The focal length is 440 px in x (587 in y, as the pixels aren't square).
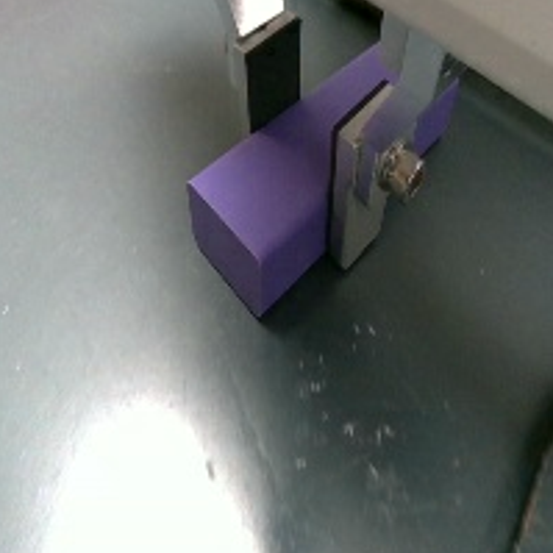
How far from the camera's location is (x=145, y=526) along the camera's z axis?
0.337 ft

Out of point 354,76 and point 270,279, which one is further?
point 354,76

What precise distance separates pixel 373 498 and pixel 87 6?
208 mm

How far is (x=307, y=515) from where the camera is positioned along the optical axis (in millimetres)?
105

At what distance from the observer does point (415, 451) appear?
0.112m

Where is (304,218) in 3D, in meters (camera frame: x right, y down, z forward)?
(0.009, -0.014, 0.134)

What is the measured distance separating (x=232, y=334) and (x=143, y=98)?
0.308 feet

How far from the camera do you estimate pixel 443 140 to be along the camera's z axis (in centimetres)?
17.2

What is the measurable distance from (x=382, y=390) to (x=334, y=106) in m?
0.081

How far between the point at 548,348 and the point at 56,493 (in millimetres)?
139

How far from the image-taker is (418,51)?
98 millimetres

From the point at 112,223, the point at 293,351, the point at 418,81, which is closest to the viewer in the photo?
the point at 418,81

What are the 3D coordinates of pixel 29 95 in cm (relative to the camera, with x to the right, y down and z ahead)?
(-10.0, -5.5, 17.7)

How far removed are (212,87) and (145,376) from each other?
0.335ft

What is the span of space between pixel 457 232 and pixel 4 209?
6.09 inches

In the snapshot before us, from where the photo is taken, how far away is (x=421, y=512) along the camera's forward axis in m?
0.105

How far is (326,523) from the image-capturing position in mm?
104

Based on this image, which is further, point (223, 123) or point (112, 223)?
point (223, 123)

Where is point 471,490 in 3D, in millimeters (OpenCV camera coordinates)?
(49, 41, 108)

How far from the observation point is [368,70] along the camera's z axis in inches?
6.75

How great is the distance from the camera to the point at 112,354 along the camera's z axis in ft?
0.406

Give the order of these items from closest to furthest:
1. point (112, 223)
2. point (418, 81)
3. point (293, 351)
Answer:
point (418, 81)
point (293, 351)
point (112, 223)

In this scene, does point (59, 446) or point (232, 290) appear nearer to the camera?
point (59, 446)
